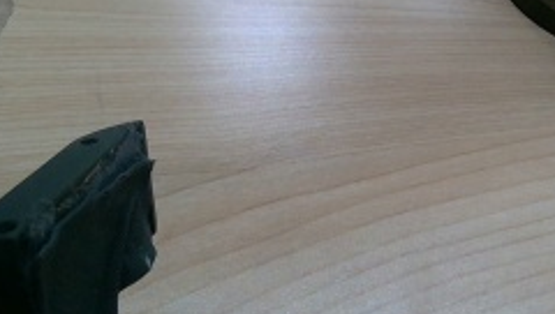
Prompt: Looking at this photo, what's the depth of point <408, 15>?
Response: I'd estimate 229mm.

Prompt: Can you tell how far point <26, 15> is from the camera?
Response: About 192mm.

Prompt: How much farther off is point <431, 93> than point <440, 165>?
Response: Around 25mm, I think.

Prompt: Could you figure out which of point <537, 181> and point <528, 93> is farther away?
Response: Point <528, 93> is farther.

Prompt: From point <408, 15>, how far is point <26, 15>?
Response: My estimate is 159mm.

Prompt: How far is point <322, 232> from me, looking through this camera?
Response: 143mm.

